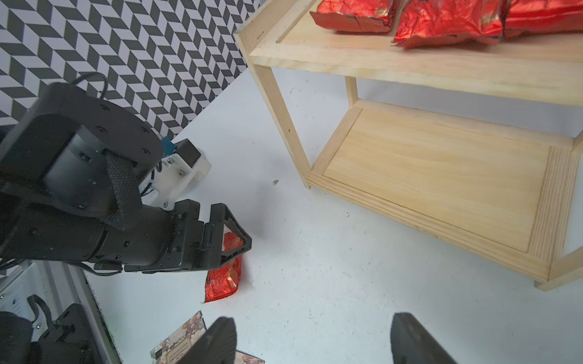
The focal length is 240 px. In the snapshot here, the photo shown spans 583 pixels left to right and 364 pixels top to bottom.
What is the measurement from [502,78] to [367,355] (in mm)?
260

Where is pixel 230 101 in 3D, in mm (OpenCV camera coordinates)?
(-146, -179, 572)

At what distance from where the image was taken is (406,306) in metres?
0.262

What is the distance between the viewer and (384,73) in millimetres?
152

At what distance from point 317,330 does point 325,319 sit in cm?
1.5

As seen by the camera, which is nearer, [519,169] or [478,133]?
[519,169]

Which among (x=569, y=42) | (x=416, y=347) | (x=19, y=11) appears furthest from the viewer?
(x=19, y=11)

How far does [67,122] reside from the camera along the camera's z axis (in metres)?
0.147

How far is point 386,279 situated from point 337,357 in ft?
0.324

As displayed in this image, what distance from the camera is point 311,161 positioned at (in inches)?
15.81

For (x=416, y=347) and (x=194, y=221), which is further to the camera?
(x=194, y=221)

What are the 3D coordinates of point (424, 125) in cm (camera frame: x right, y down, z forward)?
(20.2, -8.1, 35.9)

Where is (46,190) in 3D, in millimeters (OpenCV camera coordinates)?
(-160, 5, 156)

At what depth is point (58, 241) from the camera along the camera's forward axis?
16.6cm

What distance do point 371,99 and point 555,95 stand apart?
0.340 metres

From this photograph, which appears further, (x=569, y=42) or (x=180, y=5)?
(x=180, y=5)

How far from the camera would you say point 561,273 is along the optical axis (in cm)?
20.7

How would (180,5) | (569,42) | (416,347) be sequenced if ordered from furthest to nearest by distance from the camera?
(180,5) → (569,42) → (416,347)

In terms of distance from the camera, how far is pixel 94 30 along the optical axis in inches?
17.55

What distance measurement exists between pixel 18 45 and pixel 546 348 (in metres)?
0.787

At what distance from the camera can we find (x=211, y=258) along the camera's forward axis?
0.237m

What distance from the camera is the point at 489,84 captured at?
12.3cm

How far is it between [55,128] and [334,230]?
11.47 inches
